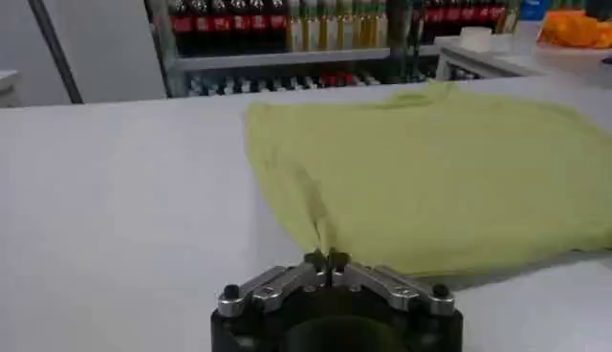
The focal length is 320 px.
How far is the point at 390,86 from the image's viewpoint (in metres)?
0.662

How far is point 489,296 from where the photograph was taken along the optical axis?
233mm

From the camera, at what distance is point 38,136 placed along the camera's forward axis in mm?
482

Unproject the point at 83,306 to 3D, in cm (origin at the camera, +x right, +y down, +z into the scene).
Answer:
(-16.3, 9.2, 22.9)

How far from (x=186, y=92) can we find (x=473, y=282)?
4.638 feet

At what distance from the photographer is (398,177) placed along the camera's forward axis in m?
0.359

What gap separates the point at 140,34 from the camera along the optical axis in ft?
5.352

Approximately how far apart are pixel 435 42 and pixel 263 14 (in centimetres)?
66.9

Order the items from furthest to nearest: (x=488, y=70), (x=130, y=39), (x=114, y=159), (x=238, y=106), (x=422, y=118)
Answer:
(x=130, y=39) → (x=488, y=70) → (x=238, y=106) → (x=422, y=118) → (x=114, y=159)

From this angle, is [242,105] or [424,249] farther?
[242,105]

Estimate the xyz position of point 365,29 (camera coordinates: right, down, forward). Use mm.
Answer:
(244, -626, 1305)

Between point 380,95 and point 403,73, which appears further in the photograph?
point 403,73

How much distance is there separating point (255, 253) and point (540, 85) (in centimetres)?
73.2

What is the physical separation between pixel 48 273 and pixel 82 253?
0.086 ft

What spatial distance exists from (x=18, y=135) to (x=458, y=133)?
66.4 cm

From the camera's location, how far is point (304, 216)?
293 mm

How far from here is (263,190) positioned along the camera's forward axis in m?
0.348

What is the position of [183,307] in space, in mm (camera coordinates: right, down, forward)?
(-90, 92, 227)

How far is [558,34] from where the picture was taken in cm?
102.9

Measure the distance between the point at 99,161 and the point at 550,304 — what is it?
0.500 m

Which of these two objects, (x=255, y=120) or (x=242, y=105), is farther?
(x=242, y=105)

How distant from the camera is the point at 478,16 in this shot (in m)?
1.370

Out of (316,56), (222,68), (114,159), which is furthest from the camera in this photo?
(222,68)
